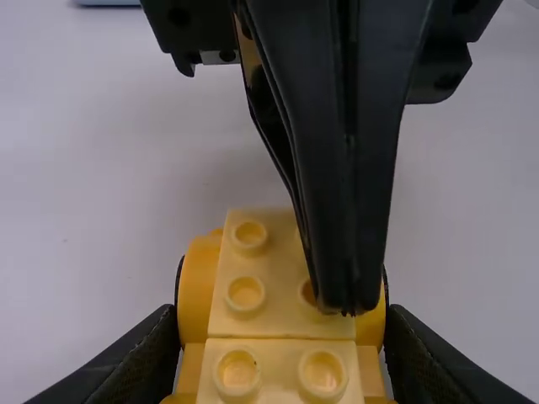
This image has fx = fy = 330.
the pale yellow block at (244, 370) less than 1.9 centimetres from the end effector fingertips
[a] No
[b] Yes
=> a
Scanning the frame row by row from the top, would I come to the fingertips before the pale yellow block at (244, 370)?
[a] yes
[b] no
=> a
